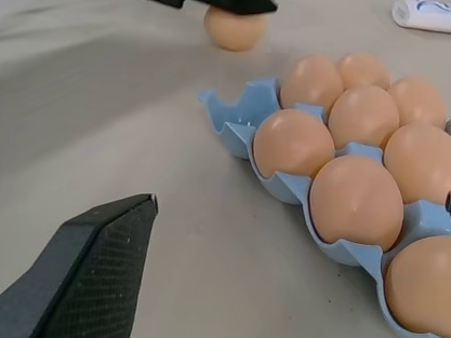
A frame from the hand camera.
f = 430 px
Measured end to end, the loose egg near (233,26) is approximately 5 centimeters.
In reality, the loose egg near (233,26) is 3 centimeters wide.
